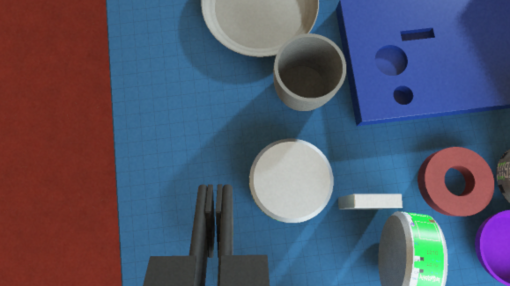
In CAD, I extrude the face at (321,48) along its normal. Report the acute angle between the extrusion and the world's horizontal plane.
2 deg.
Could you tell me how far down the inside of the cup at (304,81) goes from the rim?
62 mm.
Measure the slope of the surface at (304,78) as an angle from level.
0 deg.
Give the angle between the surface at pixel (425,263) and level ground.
1 deg.
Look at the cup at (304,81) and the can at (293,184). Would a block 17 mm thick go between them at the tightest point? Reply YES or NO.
YES.
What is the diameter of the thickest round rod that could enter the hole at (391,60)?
36 mm.
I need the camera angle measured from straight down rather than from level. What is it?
10 deg.
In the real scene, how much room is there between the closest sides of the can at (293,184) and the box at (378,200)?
13 mm.
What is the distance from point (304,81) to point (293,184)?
122 mm.
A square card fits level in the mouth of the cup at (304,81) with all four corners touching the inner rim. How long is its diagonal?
63 mm.
